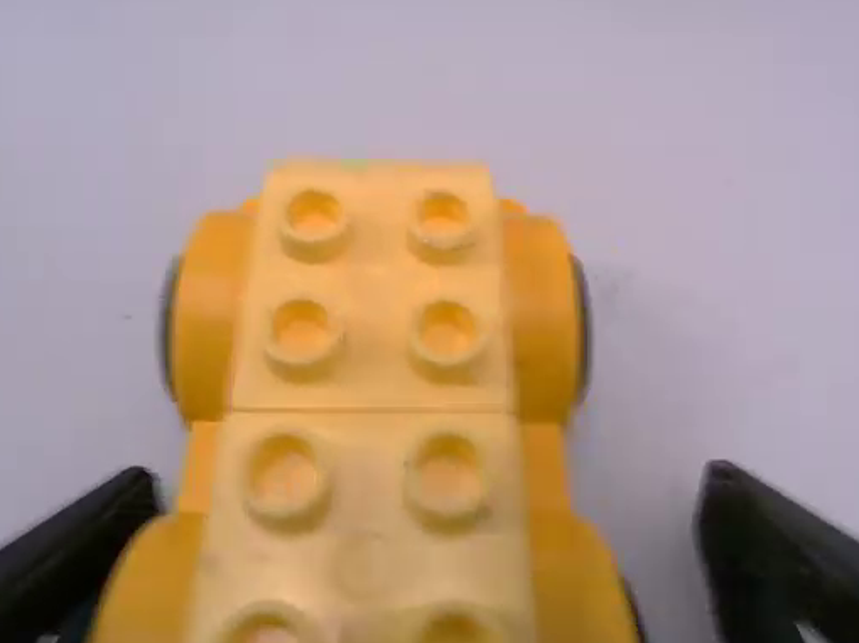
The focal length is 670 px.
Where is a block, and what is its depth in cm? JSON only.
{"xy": [367, 532], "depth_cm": 6.4}
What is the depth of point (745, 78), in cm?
16.5
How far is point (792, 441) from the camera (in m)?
0.112
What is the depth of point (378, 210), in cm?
8.5
